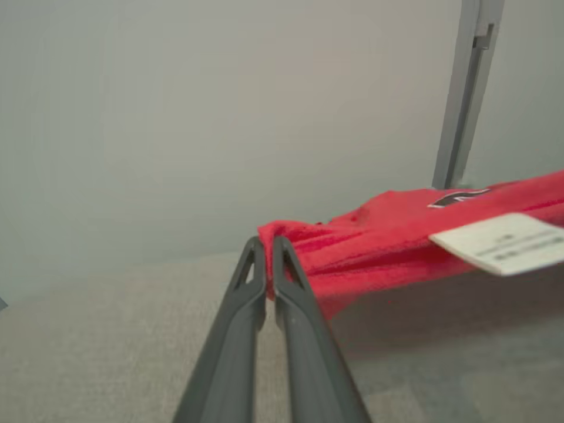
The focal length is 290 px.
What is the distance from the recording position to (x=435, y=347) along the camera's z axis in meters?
0.177

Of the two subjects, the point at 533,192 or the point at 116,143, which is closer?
the point at 533,192

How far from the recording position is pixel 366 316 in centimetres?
20.6

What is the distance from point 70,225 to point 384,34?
618 mm

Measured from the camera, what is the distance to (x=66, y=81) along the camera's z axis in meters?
0.396

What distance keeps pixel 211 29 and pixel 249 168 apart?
0.674 feet

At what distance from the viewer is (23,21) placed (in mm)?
352

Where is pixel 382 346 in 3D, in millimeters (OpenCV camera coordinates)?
(65, 87, 182)

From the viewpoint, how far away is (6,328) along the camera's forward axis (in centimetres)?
25.5

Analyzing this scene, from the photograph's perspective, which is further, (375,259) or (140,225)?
(140,225)

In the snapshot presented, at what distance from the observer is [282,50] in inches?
16.17

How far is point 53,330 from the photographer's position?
24.1 centimetres

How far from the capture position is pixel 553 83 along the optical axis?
473 mm

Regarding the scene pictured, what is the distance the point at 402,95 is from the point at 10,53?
0.561 metres

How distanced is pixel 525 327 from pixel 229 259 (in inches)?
9.69

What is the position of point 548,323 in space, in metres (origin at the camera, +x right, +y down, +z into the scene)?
(0.171, 0.072, 0.178)

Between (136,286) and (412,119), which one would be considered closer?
(136,286)

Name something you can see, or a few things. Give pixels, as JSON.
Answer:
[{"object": "white tag", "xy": [516, 243]}]
